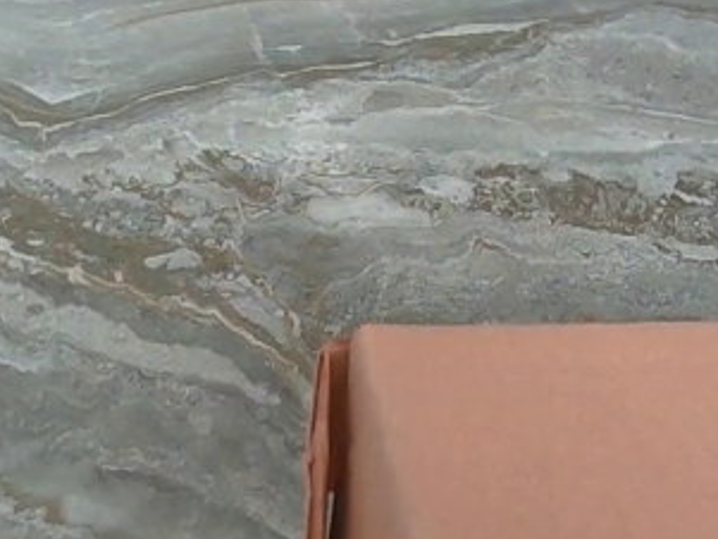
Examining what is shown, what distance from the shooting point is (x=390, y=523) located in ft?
0.191

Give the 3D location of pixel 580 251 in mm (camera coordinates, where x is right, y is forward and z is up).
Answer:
(70, 300, 5)

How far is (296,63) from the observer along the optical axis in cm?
35.1

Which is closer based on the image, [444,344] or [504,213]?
[444,344]

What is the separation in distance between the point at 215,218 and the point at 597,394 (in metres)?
0.233

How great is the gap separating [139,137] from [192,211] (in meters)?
0.039

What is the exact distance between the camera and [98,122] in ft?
1.035

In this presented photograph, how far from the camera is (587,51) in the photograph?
377mm

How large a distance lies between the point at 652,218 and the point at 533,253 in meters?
0.047

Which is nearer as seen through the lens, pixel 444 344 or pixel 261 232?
pixel 444 344

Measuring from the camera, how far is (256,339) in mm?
261

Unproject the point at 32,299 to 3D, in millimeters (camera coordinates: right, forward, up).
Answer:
(-92, 261, -8)

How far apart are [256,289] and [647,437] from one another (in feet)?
0.710

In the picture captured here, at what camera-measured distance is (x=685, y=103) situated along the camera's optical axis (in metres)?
0.362

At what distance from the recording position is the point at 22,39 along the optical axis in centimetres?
34.2

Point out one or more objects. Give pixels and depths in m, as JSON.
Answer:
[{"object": "box panel", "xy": [683, 494], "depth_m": 0.058}]

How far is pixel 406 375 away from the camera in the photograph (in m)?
0.069

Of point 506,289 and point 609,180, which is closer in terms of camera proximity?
point 506,289
